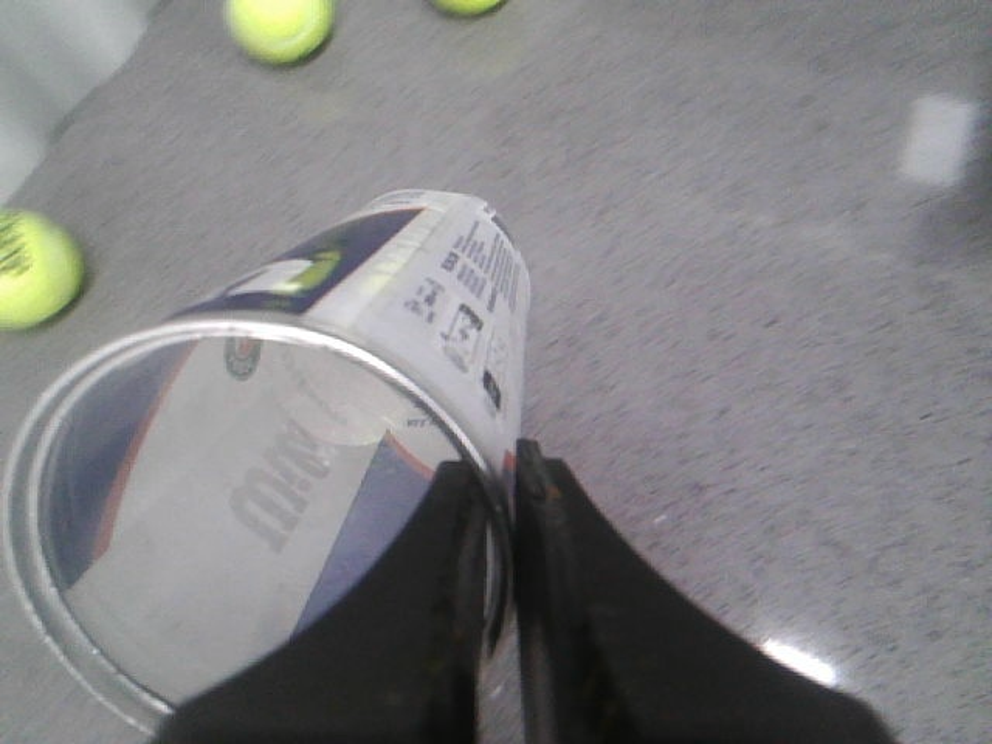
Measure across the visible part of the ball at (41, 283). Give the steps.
True size ≈ 6.1 cm
Edge pixels: (41, 217), (41, 321)
Size in the image = 321 - 217 = 104 px
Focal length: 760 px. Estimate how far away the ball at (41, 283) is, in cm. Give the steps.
Distance from the camera = focal length · true size / size in the image = 760 · 6.1 / 104 = 44.6 cm
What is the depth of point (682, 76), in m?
0.495
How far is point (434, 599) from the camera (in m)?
0.077
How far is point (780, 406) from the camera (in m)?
0.389
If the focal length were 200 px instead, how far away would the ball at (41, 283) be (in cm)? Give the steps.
Distance from the camera = focal length · true size / size in the image = 200 · 6.1 / 104 = 11.7 cm
